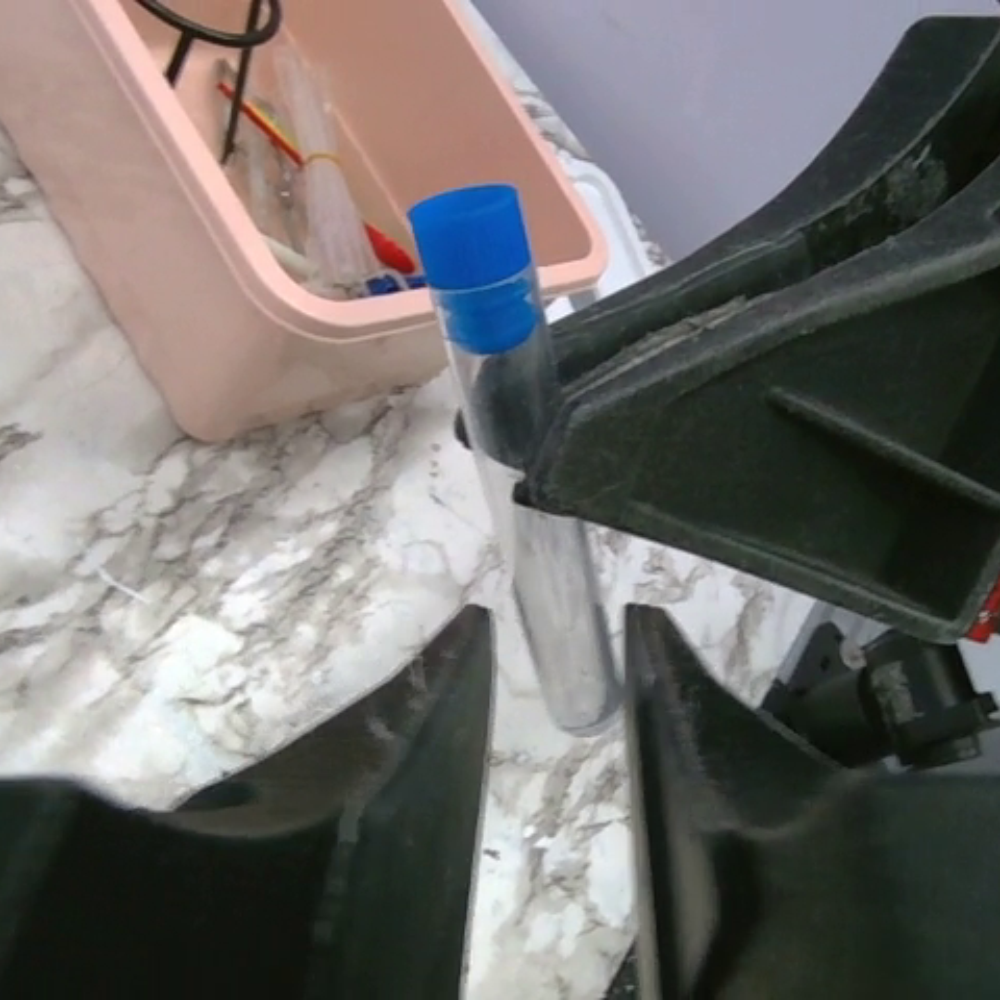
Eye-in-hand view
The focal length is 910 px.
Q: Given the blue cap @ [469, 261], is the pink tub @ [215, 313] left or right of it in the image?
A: left
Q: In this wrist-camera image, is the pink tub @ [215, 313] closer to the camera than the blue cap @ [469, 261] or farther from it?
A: farther
